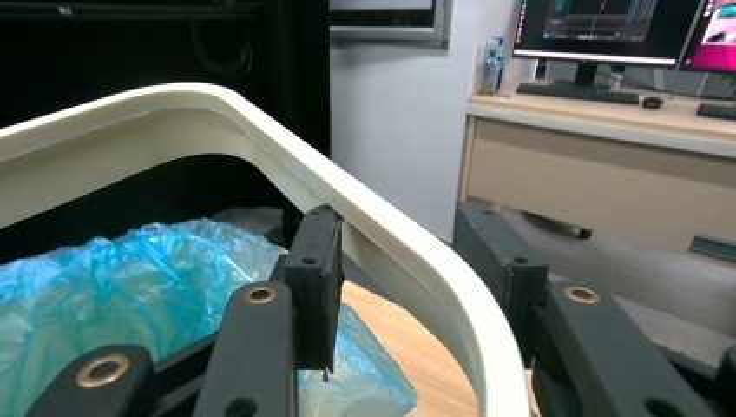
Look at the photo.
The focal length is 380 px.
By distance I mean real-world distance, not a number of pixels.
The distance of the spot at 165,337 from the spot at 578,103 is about 1.52 metres.
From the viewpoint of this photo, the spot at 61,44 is 1.06 metres away.
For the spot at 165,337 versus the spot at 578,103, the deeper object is the spot at 578,103.
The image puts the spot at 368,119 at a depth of 1.76 metres.
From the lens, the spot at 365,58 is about 1.64 metres away.
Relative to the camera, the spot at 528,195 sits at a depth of 1.46 metres.
